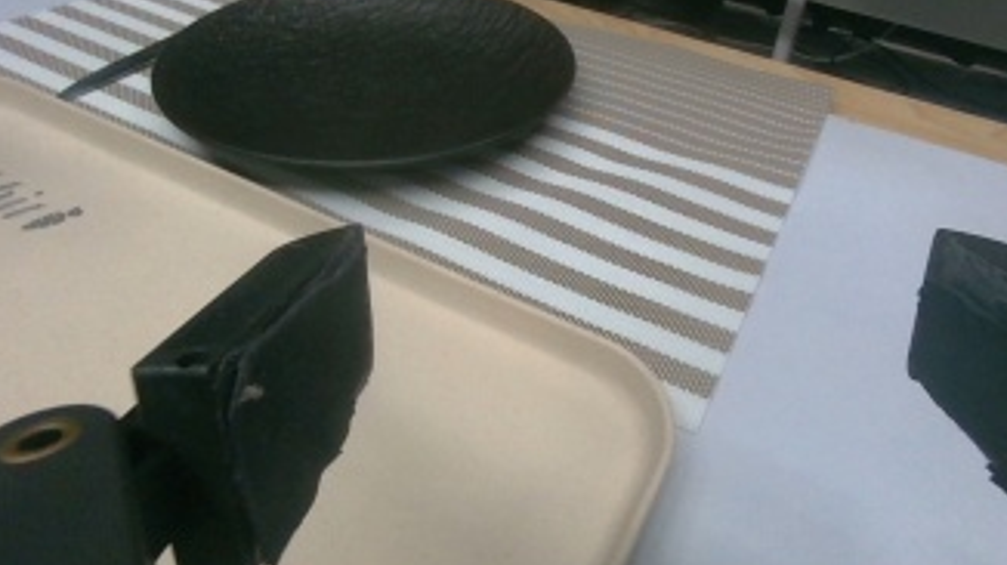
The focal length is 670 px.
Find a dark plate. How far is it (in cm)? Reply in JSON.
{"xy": [372, 72], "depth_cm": 36.6}
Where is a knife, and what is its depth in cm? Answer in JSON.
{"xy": [134, 63], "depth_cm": 36.5}
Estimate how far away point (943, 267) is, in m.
0.081
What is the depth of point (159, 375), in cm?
6.0
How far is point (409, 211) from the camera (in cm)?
28.7
